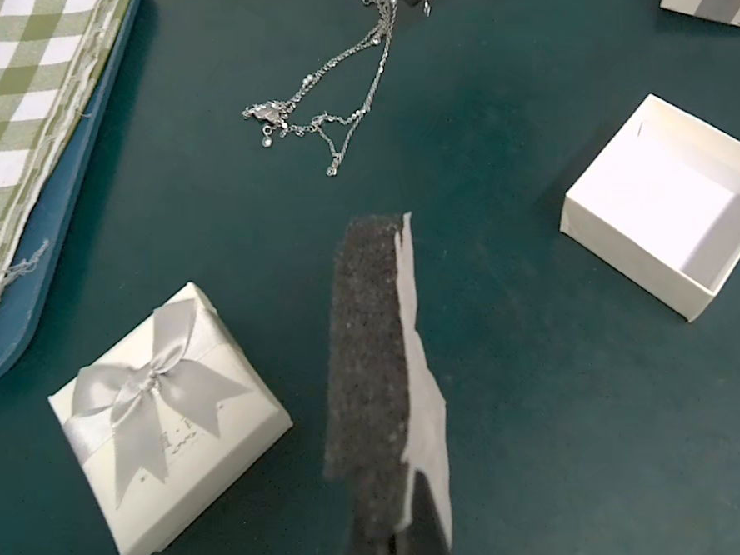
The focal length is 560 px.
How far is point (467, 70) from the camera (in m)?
0.345
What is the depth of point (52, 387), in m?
0.278
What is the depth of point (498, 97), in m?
0.332
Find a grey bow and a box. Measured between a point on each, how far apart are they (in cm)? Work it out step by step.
Grey bow: pixel (112, 402), depth ≈ 22.9 cm
Box: pixel (673, 197), depth ≈ 27.8 cm
Offset in the image plane ≈ 26.6 cm
Depth offset = 27.8 - 22.9 = 4.9 cm
Total distance = √(offset in the image plane² + depth offset²) = √(26.6² + 4.9²) = 27.0 cm
